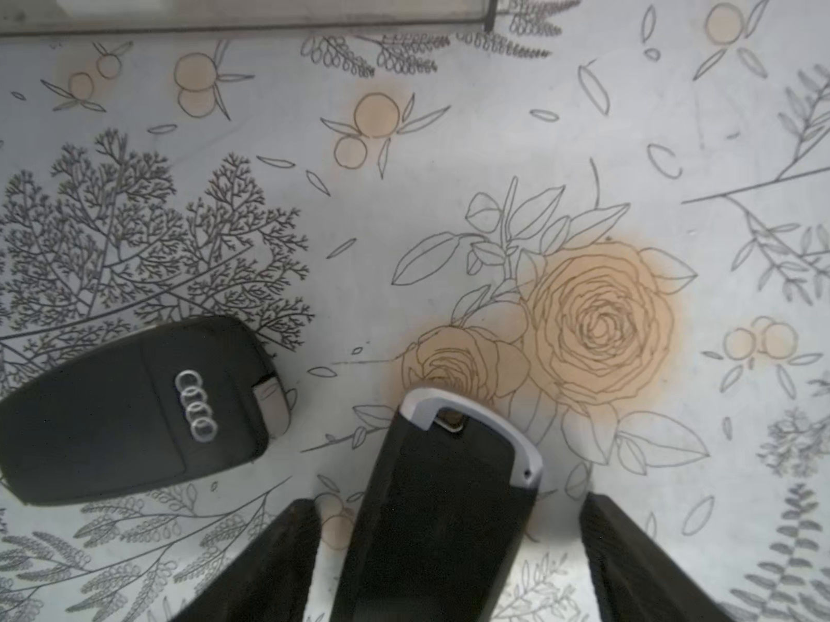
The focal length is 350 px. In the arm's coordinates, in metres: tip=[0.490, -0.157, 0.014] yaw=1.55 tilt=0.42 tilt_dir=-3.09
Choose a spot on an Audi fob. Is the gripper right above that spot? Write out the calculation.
Audi fob: pixel (457, 471)
Spot straight below the gripper: (444, 511)
Offset right in the picture ≈ 0.004 m
Offset up in the picture ≈ 0.015 m
Picture right, in the arm's axes = (cos(yaw), sin(yaw)) = (cos(1.55), sin(1.55)) = (0.021, 1.000)
Picture up, in the arm's axes = (-sin(yaw), cos(yaw)) = (-1.000, 0.021)
Move = offset right × picture right + offset up × picture up = 0.004 × (0.021, 1.000) + 0.015 × (-1.000, 0.021) = (-0.015, 0.004) m
Goal = tip + move = (0.490, -0.157) + (-0.015, 0.004) = (0.475, -0.153) m
Distance to move = √((-0.015)² + 0.004²) = 0.016 m
Lined up (within 0.02 m)? 0.016 < 0.02, so yes
